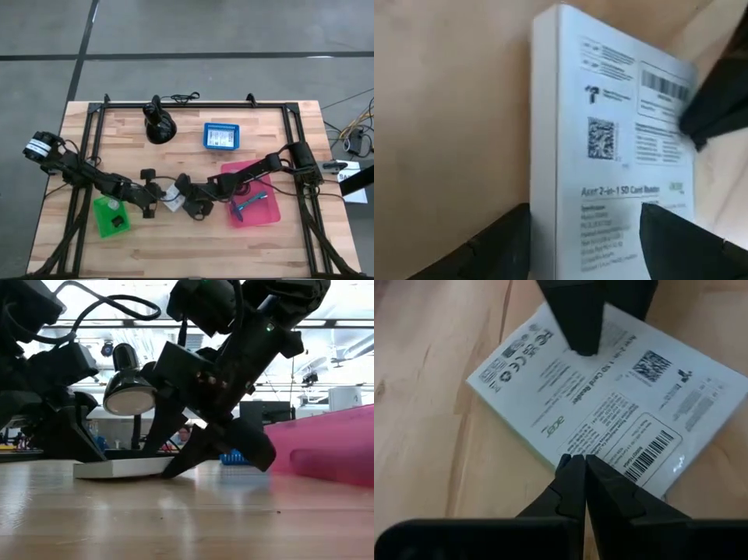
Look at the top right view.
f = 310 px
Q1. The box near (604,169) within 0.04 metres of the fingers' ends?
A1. yes

